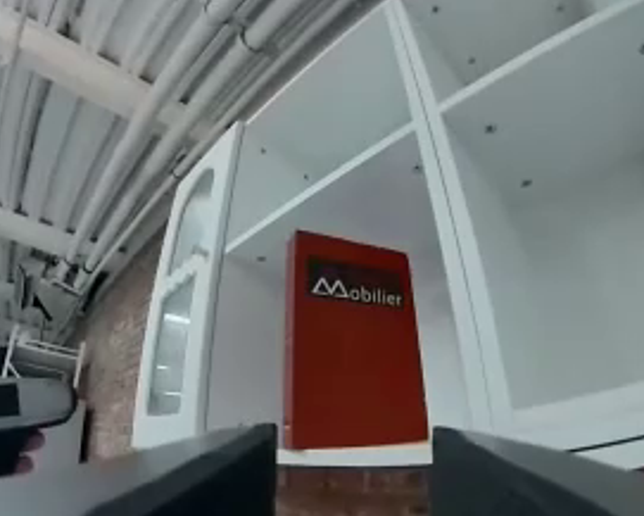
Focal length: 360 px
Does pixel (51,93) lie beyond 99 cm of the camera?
yes
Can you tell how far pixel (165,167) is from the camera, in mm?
Approximately 1808 mm.
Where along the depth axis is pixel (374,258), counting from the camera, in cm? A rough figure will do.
Pixel (374,258) sits about 48 cm away.
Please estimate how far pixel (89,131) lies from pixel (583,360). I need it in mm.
About 2630 mm, straight-line.
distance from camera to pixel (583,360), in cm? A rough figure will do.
About 37 cm from the camera.
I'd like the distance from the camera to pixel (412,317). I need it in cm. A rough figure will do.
Roughly 46 cm.
